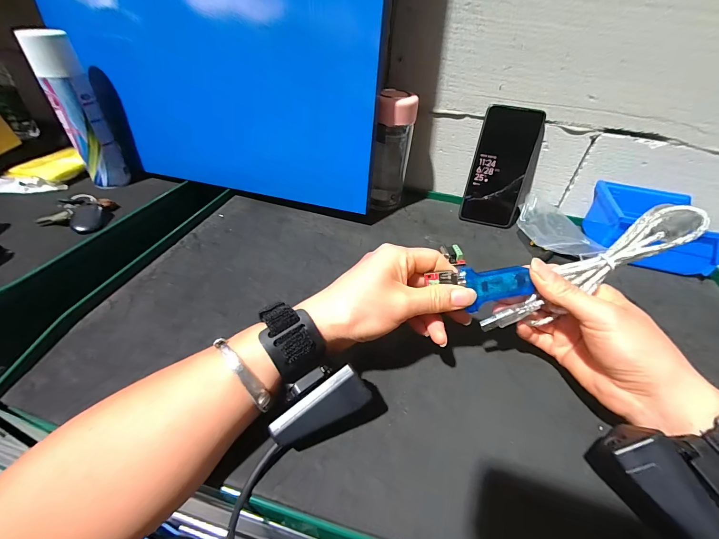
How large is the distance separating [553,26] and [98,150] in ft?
2.104

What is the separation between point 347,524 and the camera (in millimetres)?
199

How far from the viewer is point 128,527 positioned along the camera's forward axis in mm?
168

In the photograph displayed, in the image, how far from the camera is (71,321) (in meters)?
0.294

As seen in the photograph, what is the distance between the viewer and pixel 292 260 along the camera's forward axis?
1.302 ft

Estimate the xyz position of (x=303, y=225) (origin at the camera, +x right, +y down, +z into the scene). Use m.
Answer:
(-0.082, -0.064, 0.458)

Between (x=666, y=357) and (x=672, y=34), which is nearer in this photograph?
(x=666, y=357)

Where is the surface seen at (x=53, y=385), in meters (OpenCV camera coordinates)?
(-0.238, 0.091, 0.246)

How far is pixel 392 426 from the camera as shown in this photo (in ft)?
0.809

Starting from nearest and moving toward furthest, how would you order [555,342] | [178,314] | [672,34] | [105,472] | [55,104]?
[105,472] → [555,342] → [178,314] → [672,34] → [55,104]

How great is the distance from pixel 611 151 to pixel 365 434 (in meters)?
0.494

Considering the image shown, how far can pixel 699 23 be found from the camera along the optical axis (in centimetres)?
34.9

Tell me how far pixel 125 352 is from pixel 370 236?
0.991ft

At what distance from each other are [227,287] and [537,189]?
1.536 feet

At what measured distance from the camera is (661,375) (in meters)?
0.205

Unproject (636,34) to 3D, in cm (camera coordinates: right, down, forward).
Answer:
(32.2, -27.2, 36.7)

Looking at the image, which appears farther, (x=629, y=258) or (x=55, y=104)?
(x=55, y=104)

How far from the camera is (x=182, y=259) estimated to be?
1.233 feet

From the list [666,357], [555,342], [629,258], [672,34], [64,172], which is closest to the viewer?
[666,357]

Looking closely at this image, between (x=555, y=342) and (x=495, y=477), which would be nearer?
(x=495, y=477)

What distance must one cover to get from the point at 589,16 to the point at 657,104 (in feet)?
0.472

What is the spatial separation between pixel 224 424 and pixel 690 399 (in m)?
0.290

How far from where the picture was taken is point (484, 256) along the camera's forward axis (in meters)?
0.426
